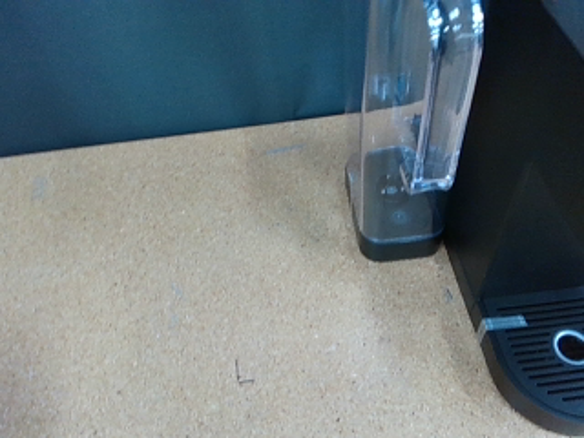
closer to camera (the spot at pixel (568, 179) vs the spot at pixel (289, 287)) - the spot at pixel (568, 179)
camera proximity the spot at pixel (502, 20) vs the spot at pixel (261, 106) - the spot at pixel (502, 20)
estimated depth of the spot at pixel (258, 227) - 55.2 centimeters
distance camera to the spot at pixel (198, 75) - 60.4 centimeters
the spot at pixel (196, 219) depth - 56.2 centimeters
true distance the spot at pixel (198, 75) to the spot at pixel (289, 287) - 25.8 centimeters
